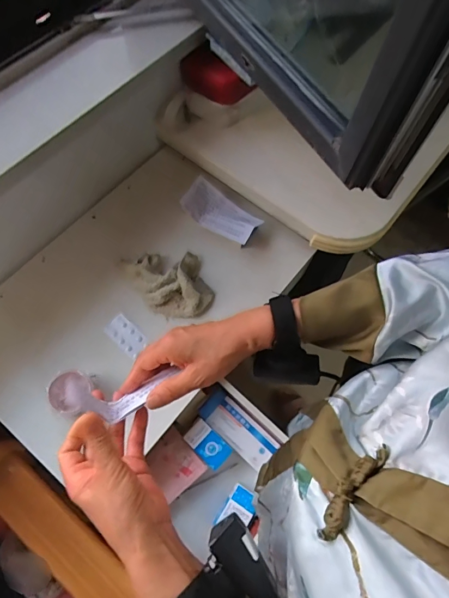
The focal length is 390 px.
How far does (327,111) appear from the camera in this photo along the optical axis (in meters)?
0.496

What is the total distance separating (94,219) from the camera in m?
0.767

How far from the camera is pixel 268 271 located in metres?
0.718

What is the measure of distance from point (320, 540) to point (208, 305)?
46.4cm

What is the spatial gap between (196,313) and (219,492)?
0.313 meters

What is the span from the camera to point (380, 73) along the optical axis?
1.184 feet

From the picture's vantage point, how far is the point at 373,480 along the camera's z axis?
11.10 inches

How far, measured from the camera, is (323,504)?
0.974 feet

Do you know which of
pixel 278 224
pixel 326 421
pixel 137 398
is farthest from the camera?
pixel 278 224

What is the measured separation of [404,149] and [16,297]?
64.8 cm

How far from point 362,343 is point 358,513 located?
0.156m

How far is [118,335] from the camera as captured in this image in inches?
26.32

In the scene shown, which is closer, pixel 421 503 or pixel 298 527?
pixel 421 503

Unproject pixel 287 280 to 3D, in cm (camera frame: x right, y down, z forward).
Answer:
(11.6, -3.4, 71.9)

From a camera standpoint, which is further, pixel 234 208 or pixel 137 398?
pixel 234 208

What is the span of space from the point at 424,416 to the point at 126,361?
1.590 feet

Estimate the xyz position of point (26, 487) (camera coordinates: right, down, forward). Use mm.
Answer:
(-317, 302, 623)

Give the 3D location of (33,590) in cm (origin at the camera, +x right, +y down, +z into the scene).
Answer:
(-33.6, 51.3, 68.4)

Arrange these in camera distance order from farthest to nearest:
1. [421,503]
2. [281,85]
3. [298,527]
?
1. [281,85]
2. [298,527]
3. [421,503]

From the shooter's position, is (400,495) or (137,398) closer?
(400,495)

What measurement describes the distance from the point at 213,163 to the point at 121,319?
0.334m

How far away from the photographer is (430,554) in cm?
22.4

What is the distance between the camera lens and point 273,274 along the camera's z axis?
0.719 meters
